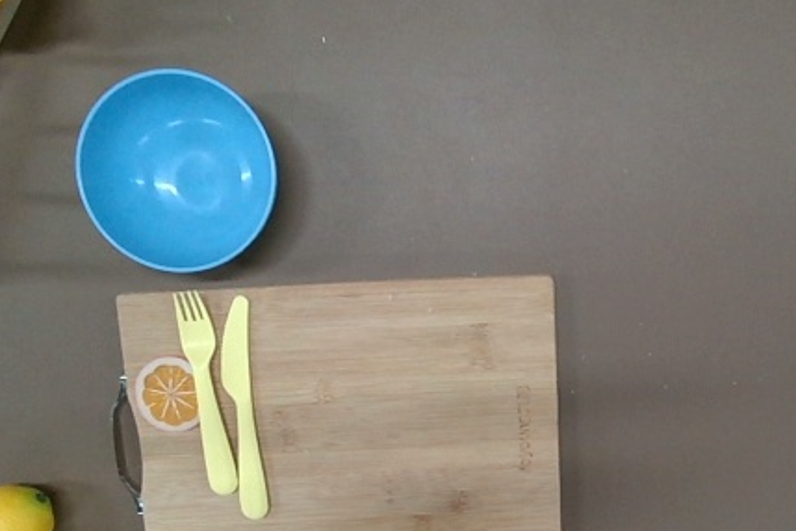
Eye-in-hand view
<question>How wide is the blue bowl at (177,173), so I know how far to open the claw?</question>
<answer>13.2 cm</answer>
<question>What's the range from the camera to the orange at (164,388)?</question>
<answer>54.4 cm</answer>
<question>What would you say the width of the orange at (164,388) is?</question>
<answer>4.5 cm</answer>
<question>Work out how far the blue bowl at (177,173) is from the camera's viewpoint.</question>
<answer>52.4 cm</answer>
